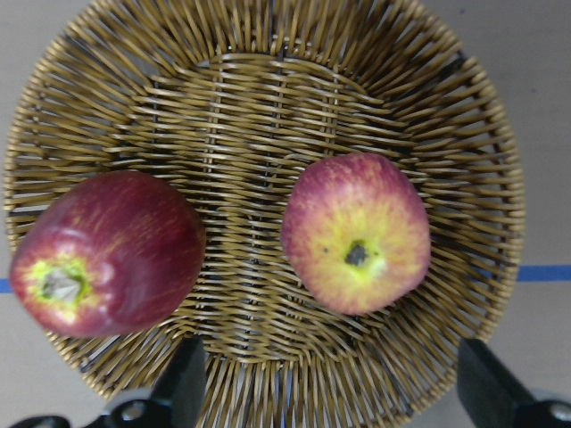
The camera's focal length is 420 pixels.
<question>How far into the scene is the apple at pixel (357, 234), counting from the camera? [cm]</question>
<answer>approximately 18 cm</answer>
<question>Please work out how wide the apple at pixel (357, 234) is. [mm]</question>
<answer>approximately 65 mm</answer>
